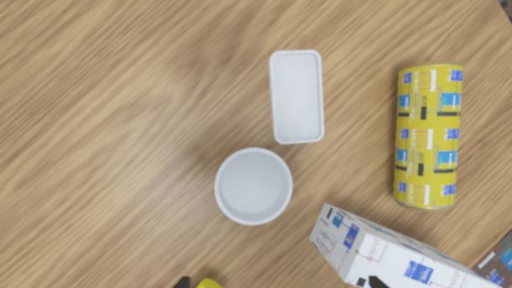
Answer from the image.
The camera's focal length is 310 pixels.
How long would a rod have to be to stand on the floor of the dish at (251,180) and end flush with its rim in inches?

0.6

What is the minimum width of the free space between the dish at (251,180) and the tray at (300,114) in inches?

0.5

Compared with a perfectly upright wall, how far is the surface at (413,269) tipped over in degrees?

90

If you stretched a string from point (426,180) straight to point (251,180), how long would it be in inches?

6.3

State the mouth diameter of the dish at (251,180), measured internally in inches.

2.5

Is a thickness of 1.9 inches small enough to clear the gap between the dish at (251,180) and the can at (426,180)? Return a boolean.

true

